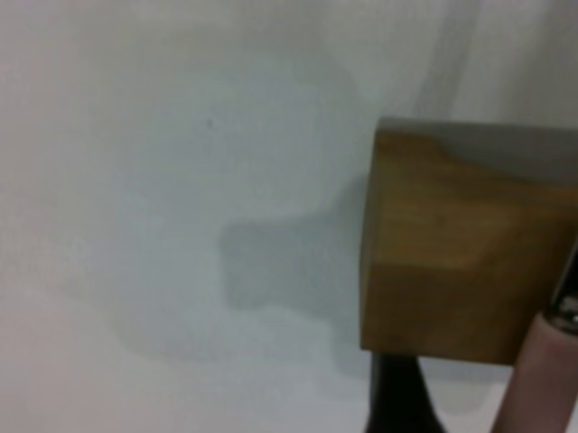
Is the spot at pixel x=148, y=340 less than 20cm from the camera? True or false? true
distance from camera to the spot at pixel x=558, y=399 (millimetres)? Approximately 86mm.
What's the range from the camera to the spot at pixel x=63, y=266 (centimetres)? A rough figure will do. The depth is 14cm.
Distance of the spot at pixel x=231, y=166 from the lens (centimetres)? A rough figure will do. Around 12cm.
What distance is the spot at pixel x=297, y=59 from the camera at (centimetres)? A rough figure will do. Estimated at 11cm.
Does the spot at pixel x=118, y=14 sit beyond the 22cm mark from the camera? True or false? false
